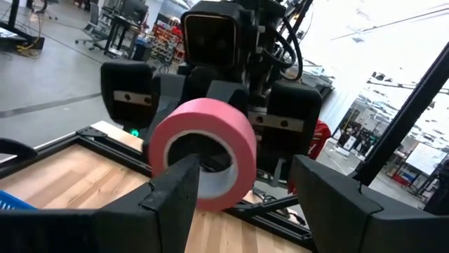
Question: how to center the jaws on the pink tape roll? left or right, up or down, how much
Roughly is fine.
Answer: left by 2 cm / up by 2 cm

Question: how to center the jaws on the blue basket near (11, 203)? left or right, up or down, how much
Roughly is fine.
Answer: left by 34 cm / down by 17 cm

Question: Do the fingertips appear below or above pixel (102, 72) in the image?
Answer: below

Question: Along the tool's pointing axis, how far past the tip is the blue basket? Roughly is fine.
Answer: 19 cm

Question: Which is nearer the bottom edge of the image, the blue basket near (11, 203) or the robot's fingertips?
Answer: the blue basket near (11, 203)

